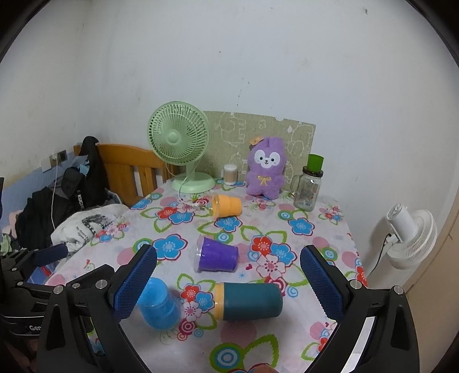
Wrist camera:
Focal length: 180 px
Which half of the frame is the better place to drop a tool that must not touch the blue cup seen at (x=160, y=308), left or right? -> right
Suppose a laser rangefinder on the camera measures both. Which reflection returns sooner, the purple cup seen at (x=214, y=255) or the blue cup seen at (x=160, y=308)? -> the blue cup
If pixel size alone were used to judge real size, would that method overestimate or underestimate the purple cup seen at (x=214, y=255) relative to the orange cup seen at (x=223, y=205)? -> overestimate
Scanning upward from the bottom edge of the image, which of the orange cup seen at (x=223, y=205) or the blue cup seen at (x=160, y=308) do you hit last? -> the orange cup
